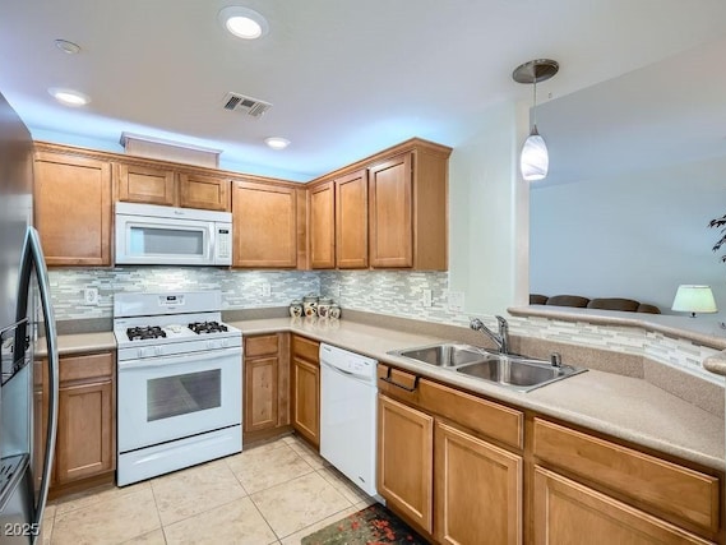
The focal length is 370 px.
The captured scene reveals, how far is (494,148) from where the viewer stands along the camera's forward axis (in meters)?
2.27

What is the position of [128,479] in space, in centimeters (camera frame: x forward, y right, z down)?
(241, -151, 133)

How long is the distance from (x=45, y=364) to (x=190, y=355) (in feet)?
3.88

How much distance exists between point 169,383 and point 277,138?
1955 mm

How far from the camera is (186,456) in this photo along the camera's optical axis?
2592mm

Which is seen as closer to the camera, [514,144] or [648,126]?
[514,144]

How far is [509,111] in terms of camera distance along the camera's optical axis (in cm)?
218

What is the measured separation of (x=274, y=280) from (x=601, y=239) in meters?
4.43

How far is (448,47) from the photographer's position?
5.45 feet

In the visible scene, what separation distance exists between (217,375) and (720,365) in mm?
2750

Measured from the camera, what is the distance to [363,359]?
2.21m

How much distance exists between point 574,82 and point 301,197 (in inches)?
94.8

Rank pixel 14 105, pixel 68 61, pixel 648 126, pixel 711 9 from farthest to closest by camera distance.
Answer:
pixel 648 126 → pixel 14 105 → pixel 68 61 → pixel 711 9

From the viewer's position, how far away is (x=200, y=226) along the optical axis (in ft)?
9.74

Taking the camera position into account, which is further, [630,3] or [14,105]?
[14,105]

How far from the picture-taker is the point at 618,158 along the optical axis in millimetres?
4021

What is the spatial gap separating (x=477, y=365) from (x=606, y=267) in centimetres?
404

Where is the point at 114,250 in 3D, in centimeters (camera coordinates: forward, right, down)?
(269, -178, -16)

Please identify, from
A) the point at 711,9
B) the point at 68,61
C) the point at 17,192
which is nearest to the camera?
the point at 17,192

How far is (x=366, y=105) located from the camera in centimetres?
229

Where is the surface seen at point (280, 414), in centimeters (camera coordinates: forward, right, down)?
(305, -68, 117)

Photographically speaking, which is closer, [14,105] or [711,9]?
[711,9]

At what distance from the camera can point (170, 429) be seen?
2.54 meters
